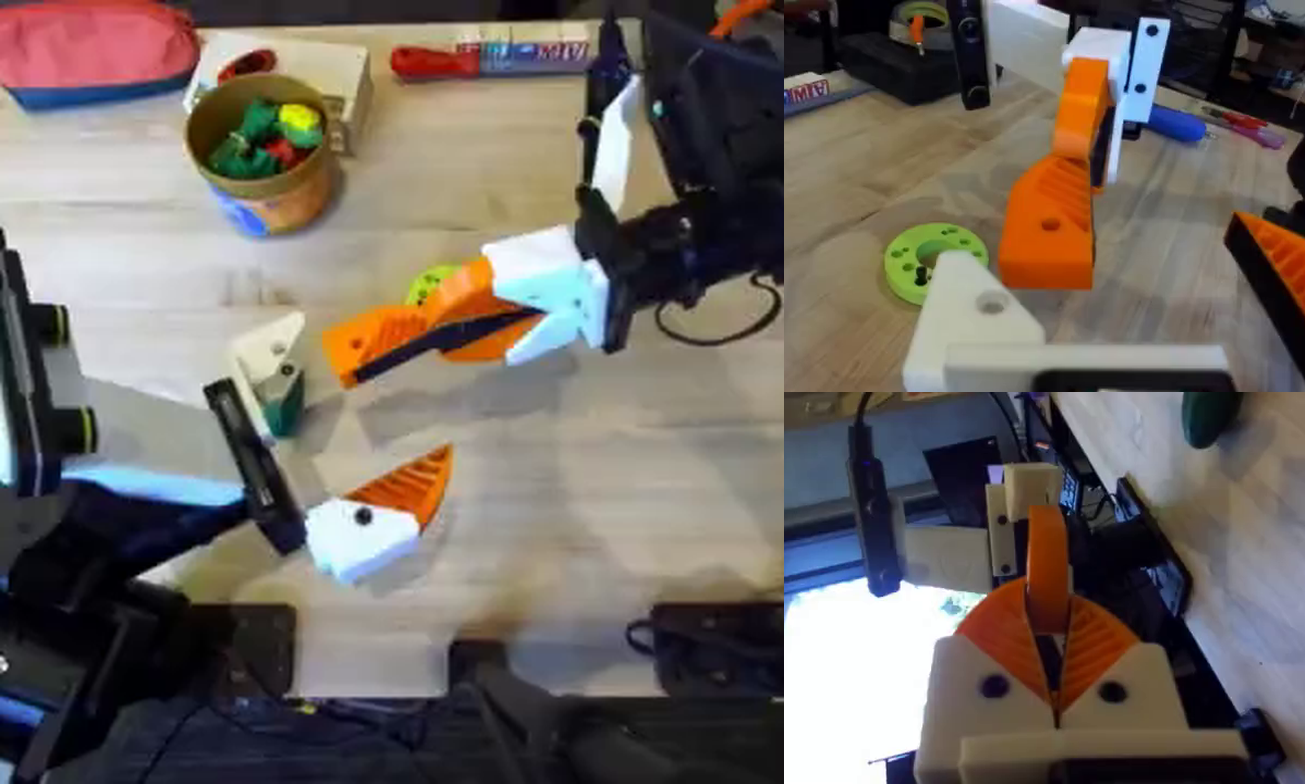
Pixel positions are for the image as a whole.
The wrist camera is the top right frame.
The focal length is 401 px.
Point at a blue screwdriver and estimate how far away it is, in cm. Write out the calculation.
Location: (1178, 122)
Edge pixels: (1172, 137), (1181, 112)
Size in pixels = sqrt((1181 - 1172)**2 + (137 - 112)**2) = 27 px
Actual size ~ 4.6 cm
Distance from the camera = focal length * actual size / size in pixels = 401 * 4.6 / 27 = 68.3 cm
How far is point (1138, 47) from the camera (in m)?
0.250
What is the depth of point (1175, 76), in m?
1.833
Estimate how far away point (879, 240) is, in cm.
37.9
